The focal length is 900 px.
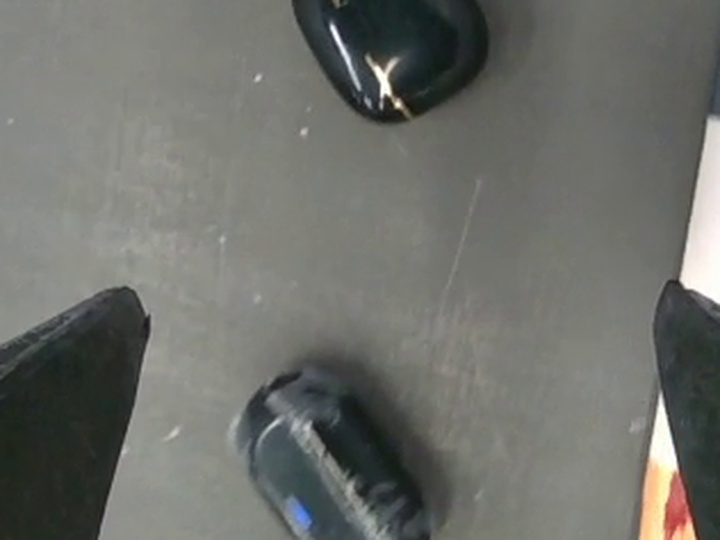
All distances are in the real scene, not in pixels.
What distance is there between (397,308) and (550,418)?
0.053m

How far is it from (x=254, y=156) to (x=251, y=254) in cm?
3.0

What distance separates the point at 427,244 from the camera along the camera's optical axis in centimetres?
25.6

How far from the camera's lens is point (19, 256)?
0.980ft

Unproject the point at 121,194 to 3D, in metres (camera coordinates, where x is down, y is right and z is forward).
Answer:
(-0.024, -0.074, 0.283)

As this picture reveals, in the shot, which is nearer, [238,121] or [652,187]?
[652,187]

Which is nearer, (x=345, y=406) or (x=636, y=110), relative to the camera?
(x=636, y=110)

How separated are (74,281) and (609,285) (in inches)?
6.61

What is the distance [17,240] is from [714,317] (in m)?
0.237

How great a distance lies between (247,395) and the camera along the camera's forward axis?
0.282 meters

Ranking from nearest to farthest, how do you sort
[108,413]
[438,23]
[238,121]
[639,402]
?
[108,413] → [438,23] → [639,402] → [238,121]

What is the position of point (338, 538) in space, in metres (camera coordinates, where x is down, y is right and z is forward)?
(0.074, -0.005, 0.255)

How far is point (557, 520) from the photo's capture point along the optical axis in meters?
0.259

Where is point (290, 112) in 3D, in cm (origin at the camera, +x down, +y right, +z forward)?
(-4.6, -2.0, 26.1)

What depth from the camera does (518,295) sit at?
0.251 metres

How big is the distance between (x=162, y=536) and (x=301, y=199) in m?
0.121

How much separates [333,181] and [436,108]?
37 mm

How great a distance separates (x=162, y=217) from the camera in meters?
0.280

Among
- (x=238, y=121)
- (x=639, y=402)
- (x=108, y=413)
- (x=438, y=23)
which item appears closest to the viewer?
(x=108, y=413)

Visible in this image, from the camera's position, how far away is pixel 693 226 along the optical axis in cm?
23.0

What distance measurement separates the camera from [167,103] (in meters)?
0.273

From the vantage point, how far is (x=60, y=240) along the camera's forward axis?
293mm

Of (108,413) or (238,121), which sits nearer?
(108,413)
